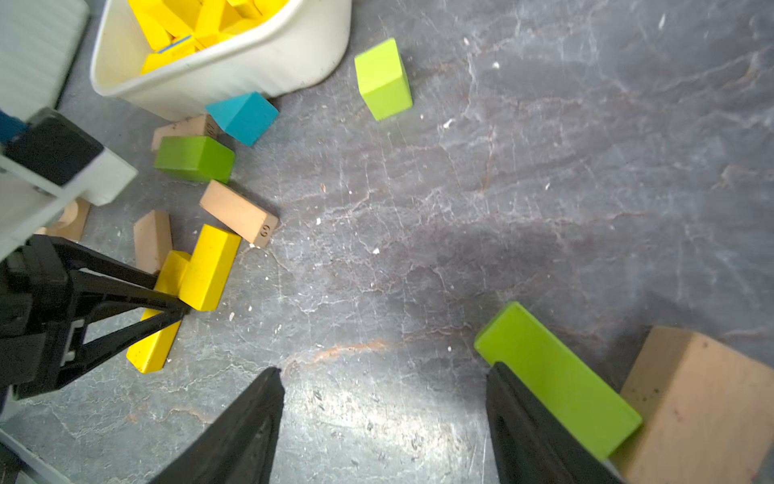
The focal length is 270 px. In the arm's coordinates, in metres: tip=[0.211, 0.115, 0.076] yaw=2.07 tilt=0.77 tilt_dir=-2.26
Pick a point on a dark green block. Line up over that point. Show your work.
Dark green block: pixel (194, 158)
Spot straight below the gripper: (424, 354)
Offset right in the image: about -0.181 m
Offset up in the image: about 0.136 m
Image right, in the arm's axes = (cos(yaw), sin(yaw)) = (cos(2.07), sin(2.07)) = (-0.479, 0.878)
Image up, in the arm's axes = (-sin(yaw), cos(yaw)) = (-0.878, -0.479)
Move = offset right * image right + offset up * image up = -0.181 * (-0.479, 0.878) + 0.136 * (-0.878, -0.479) = (-0.033, -0.224) m
Goal = tip + move = (0.211, 0.115) + (-0.033, -0.224) = (0.178, -0.109) m
Length of the move = sqrt((-0.033)^2 + (-0.224)^2) = 0.226 m
Lined up to begin with (within 0.02 m)? 0.226 >= 0.02, so no
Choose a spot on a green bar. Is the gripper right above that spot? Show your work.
Green bar: pixel (557, 385)
Spot straight below the gripper: (424, 354)
Offset right in the image: about 0.062 m
Offset up in the image: about -0.004 m
Image right, in the arm's axes = (cos(yaw), sin(yaw)) = (cos(2.07), sin(2.07)) = (-0.479, 0.878)
Image up, in the arm's axes = (-sin(yaw), cos(yaw)) = (-0.878, -0.479)
Move = offset right * image right + offset up * image up = 0.062 * (-0.479, 0.878) + (-0.004) * (-0.878, -0.479) = (-0.026, 0.056) m
Goal = tip + move = (0.211, 0.115) + (-0.026, 0.056) = (0.185, 0.171) m
Length of the move = sqrt((-0.026)^2 + 0.056^2) = 0.062 m
Lined up (within 0.02 m)? 0.062 >= 0.02, so no
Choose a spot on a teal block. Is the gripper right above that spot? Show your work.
Teal block: pixel (243, 116)
Spot straight below the gripper: (424, 354)
Offset right in the image: about -0.139 m
Offset up in the image: about 0.167 m
Image right, in the arm's axes = (cos(yaw), sin(yaw)) = (cos(2.07), sin(2.07)) = (-0.479, 0.878)
Image up, in the arm's axes = (-sin(yaw), cos(yaw)) = (-0.878, -0.479)
Move = offset right * image right + offset up * image up = -0.139 * (-0.479, 0.878) + 0.167 * (-0.878, -0.479) = (-0.080, -0.202) m
Goal = tip + move = (0.211, 0.115) + (-0.080, -0.202) = (0.131, -0.087) m
Length of the move = sqrt((-0.080)^2 + (-0.202)^2) = 0.217 m
Lined up (within 0.02 m)? 0.217 >= 0.02, so no
